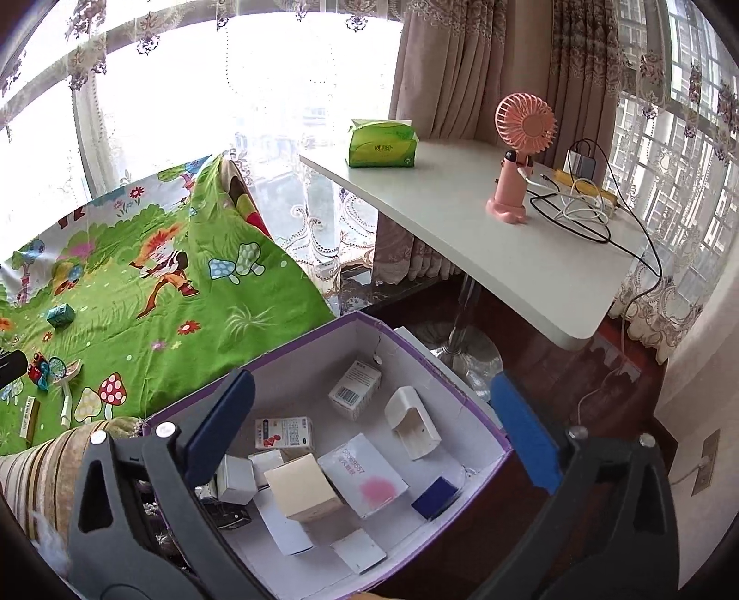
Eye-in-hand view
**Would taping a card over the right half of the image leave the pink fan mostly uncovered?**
no

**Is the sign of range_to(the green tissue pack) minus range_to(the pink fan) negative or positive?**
positive

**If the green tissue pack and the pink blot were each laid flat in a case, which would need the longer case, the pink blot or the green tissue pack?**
the green tissue pack

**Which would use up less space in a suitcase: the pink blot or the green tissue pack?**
the pink blot

